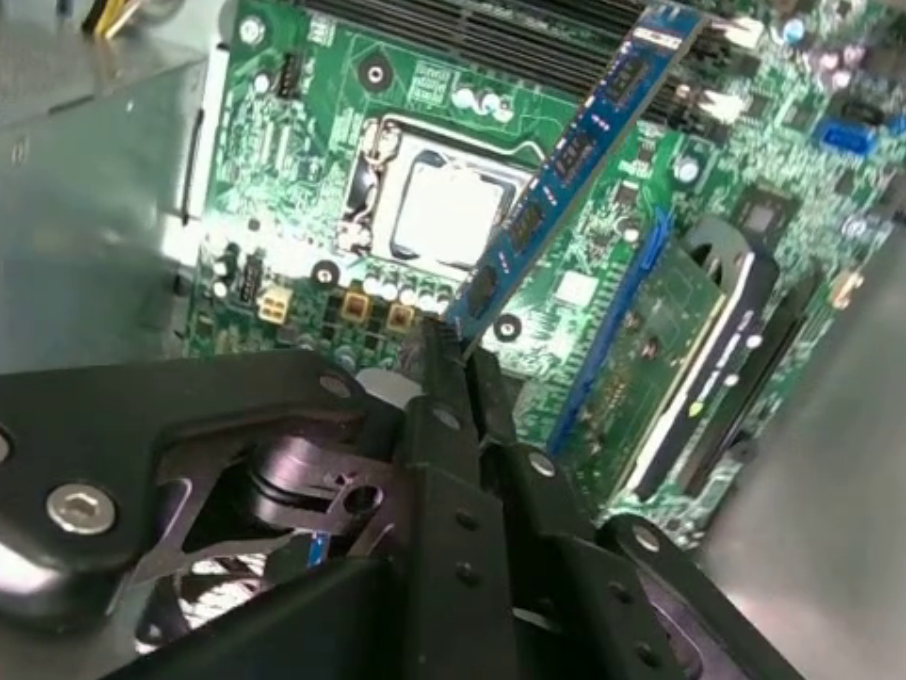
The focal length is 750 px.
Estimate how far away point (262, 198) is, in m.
0.277
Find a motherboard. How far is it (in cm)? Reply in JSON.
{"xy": [398, 106], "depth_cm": 25.8}
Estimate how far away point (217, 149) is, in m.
0.269
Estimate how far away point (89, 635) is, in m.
0.074
